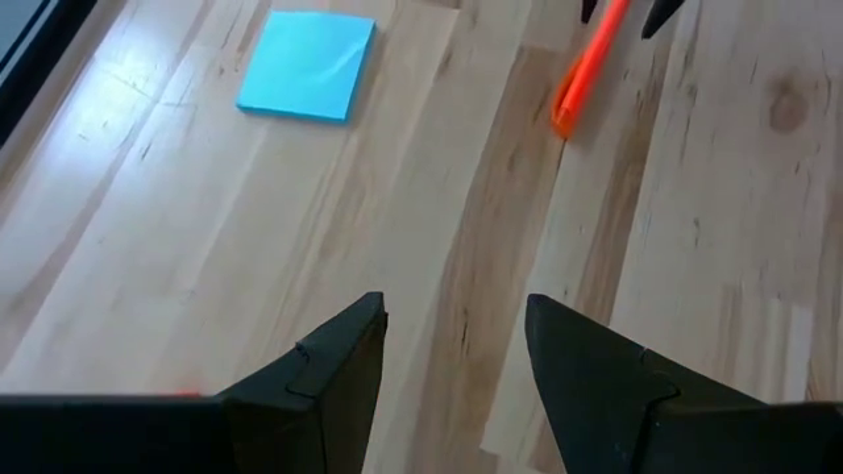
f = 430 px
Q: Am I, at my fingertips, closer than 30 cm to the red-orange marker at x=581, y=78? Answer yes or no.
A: Yes
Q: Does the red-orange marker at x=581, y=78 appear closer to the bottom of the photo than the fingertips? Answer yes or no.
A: No
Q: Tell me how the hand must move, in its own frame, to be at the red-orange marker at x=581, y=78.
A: Right: 8.0 cm, up: 6.0 cm, forward: 16.7 cm
